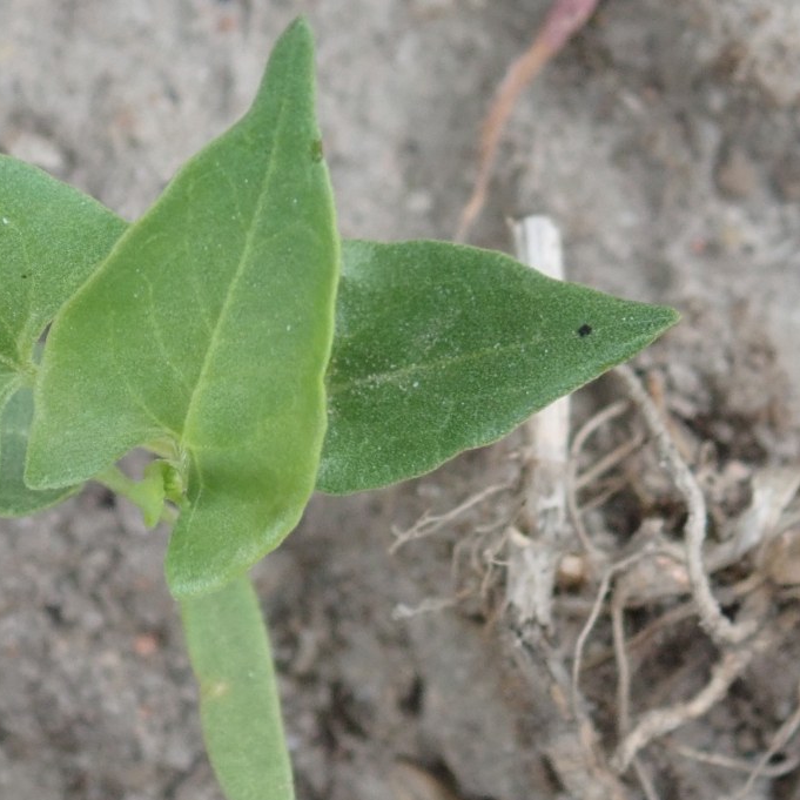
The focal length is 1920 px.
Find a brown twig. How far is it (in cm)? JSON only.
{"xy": [540, 464], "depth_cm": 12.4}
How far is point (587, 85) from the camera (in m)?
0.141
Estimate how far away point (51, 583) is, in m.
0.132
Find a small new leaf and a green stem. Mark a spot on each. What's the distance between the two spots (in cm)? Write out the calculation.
Small new leaf: pixel (212, 338), depth ≈ 9.6 cm
Green stem: pixel (138, 495), depth ≈ 11.4 cm
Difference in the image plane ≈ 0.9 cm
Depth difference = 11.4 − 9.6 = 1.8 cm
Total distance = √(difference in the image plane² + depth difference²) = √(0.9² + 1.8²) = 2.0 cm
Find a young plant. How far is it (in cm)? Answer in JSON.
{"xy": [130, 350], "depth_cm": 9.9}
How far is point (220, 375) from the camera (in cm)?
9.7
